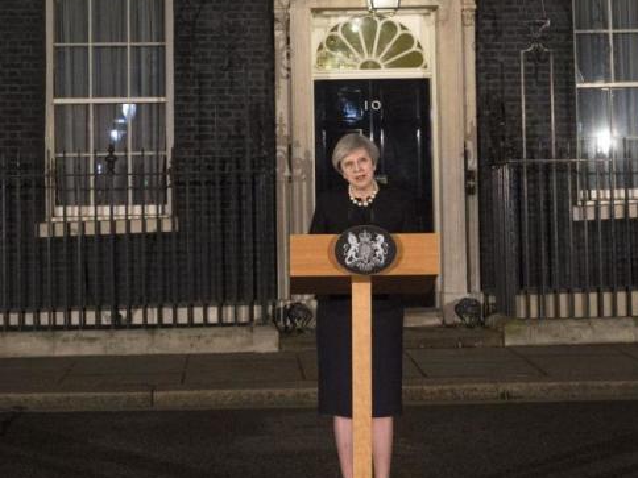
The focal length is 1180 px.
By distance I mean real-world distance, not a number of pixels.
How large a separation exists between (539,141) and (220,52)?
3196mm

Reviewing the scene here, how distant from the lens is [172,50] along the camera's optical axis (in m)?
11.5

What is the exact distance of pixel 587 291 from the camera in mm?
10672

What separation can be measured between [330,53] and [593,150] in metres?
2.76

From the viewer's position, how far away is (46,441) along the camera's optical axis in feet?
22.8

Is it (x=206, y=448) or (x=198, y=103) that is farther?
(x=198, y=103)

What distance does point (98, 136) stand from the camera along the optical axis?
1164cm

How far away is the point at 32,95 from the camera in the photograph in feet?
37.6

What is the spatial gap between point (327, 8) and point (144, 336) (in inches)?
143

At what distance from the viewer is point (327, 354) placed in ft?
15.8

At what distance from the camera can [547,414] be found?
25.3 feet

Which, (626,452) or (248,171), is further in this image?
(248,171)

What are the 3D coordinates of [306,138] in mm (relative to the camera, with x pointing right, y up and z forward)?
(-119, 958, 11282)

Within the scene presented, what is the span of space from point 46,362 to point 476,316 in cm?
392

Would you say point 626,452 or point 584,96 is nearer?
point 626,452

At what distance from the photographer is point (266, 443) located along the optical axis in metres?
6.83

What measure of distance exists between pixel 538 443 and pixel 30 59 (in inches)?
270

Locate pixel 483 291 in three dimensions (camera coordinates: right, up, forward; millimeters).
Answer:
(1569, -503, 11273)

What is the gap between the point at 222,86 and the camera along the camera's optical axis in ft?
37.4

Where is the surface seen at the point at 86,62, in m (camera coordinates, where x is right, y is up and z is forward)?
(-2.28, 1.74, 11.64)

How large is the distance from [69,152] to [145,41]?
1318 mm
